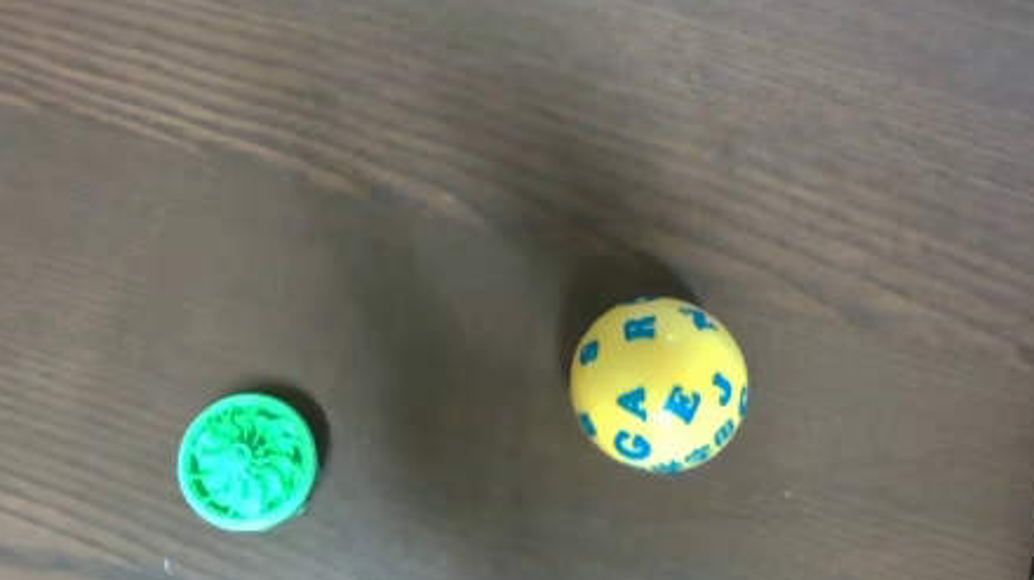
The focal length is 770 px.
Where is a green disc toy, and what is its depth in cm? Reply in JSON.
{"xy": [245, 468], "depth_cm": 28.6}
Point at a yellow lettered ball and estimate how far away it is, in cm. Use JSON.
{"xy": [659, 358], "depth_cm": 26.3}
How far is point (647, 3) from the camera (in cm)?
37.4
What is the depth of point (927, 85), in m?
0.369
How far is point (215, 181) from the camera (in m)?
0.341
